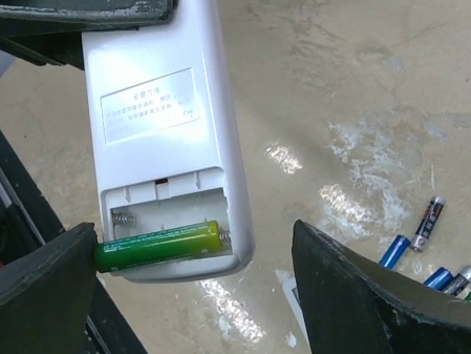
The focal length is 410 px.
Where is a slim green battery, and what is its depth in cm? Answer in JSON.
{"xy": [158, 244], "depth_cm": 13.4}
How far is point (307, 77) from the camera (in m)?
0.398
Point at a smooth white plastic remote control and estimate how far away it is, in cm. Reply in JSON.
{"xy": [164, 112], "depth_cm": 13.9}
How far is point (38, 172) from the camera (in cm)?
52.9
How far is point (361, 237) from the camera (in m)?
0.327
